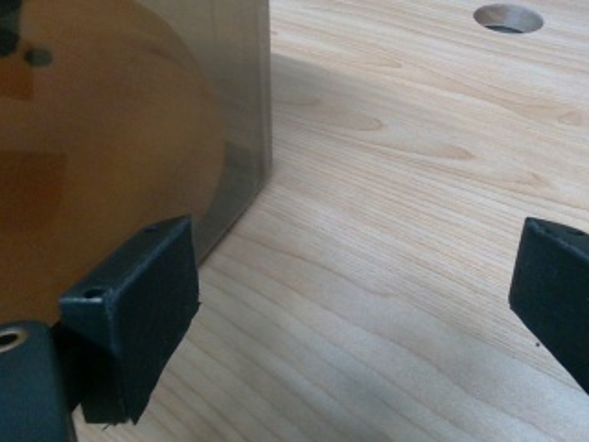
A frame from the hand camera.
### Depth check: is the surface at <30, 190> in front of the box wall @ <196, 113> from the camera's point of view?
yes

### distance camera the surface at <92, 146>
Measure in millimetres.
110mm

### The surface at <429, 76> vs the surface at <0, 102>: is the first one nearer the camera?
no

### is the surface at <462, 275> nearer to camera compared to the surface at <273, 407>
no

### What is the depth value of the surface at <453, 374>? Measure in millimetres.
133mm

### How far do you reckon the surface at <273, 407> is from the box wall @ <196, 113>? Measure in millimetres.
101mm

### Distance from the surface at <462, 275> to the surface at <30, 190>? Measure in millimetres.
146mm

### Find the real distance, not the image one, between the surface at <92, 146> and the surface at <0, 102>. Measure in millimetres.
23mm

